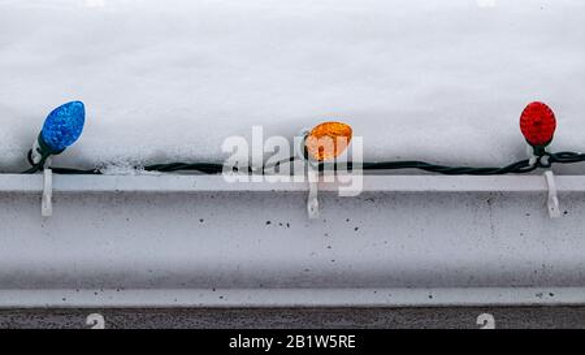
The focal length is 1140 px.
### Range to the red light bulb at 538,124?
891 millimeters.

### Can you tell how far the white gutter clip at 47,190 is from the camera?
868 millimeters.

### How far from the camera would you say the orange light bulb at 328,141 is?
868 millimeters.

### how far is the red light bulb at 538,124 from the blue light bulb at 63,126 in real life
367 millimeters.

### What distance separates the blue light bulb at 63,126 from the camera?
859 millimeters.

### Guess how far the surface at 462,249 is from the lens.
887 millimeters.

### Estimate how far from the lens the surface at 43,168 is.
879 millimeters.

